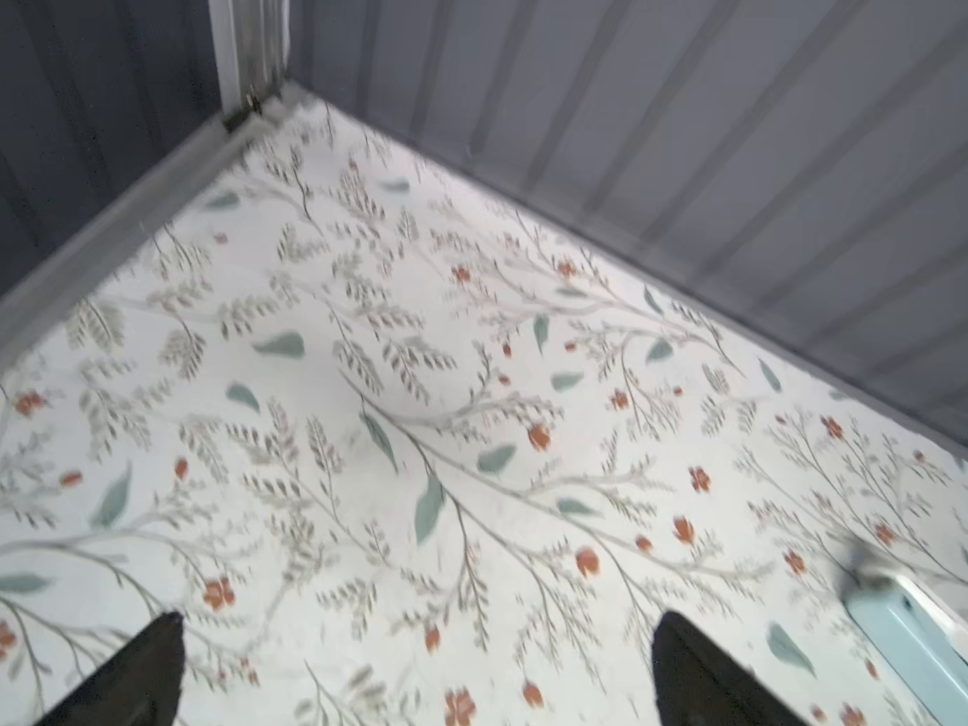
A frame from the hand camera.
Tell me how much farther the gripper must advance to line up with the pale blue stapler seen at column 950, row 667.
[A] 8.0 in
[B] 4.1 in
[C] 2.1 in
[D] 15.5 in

B

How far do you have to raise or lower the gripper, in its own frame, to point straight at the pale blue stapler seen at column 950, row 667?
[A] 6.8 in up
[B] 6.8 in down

B

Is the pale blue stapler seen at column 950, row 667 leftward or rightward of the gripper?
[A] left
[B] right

B

